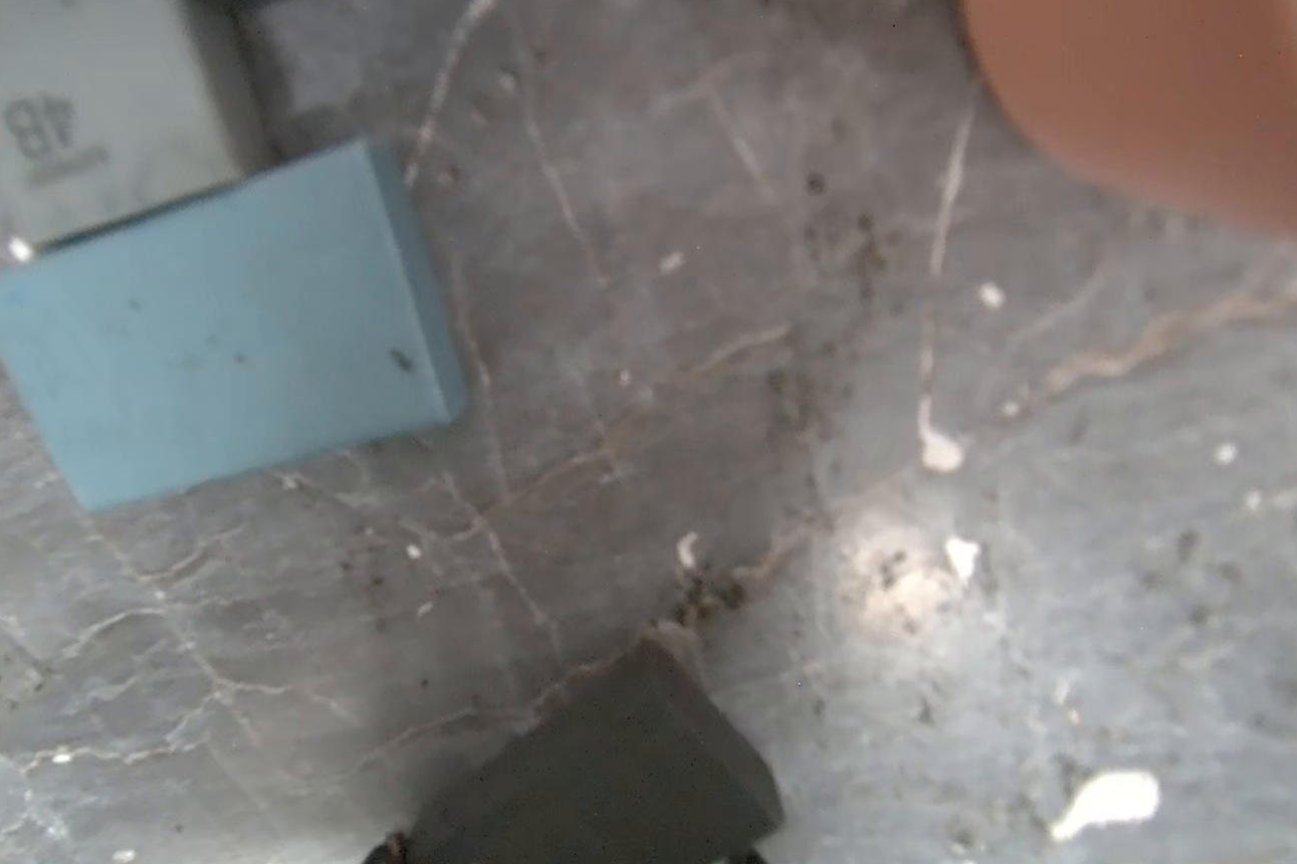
Operator: Quick one: depth of the dark grey eraser at (633, 792)?
Robot: 8.3 cm.
Operator: Say the depth of the blue eraser at (231, 336).
Robot: 6.8 cm.
Operator: Quick question, how long is the blue eraser at (231, 336)?
Robot: 4.6 cm.
Operator: Roughly how far is the blue eraser at (231, 336) from the dark grey eraser at (633, 792) in the actual scene?
Robot: 6.6 cm.
